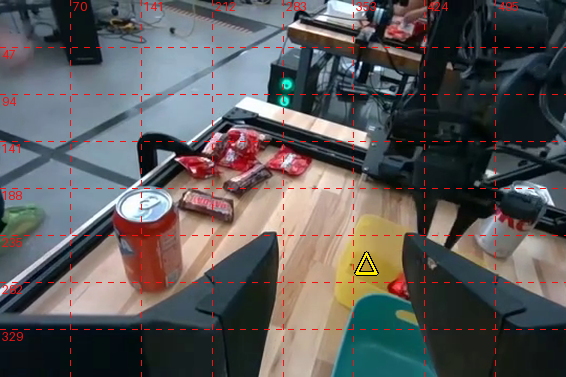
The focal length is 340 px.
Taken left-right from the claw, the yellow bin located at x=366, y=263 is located 0.068 meters right.
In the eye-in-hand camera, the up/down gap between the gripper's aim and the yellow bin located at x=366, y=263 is 0.220 meters down.
